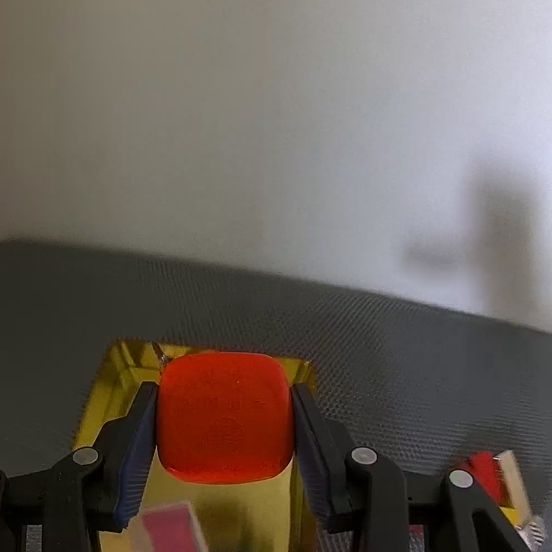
If I'm looking through this camera, how far away is the orange rounded block located at (223, 406)?
Answer: 103 millimeters.
Is the orange rounded block located at (223, 406) more than 90 millimeters wide, edge to edge? (Y/N)
Answer: N.
